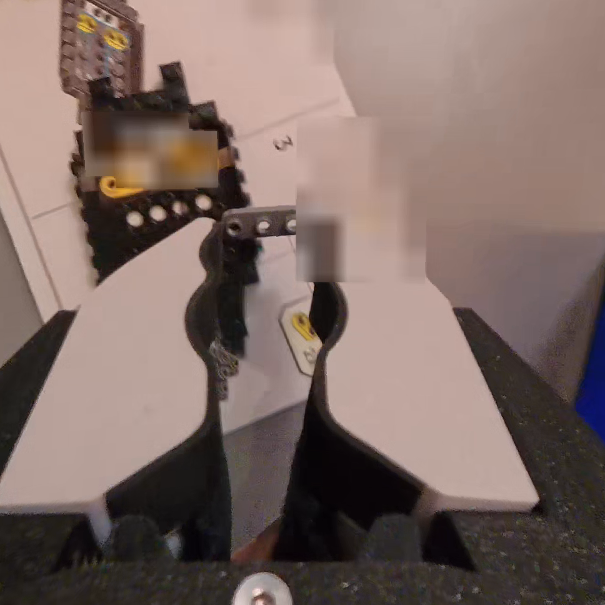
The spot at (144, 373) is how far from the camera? 8.1 centimetres or so.
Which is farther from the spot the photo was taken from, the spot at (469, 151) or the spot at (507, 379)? Probably the spot at (469, 151).
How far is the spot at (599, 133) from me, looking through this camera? It's 18.8 centimetres away.
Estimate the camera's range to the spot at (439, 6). Around 18.1 centimetres.
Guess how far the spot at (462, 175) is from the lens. Roughly 18.3 centimetres.
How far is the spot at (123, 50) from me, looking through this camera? It's roughly 16.8 centimetres from the lens.
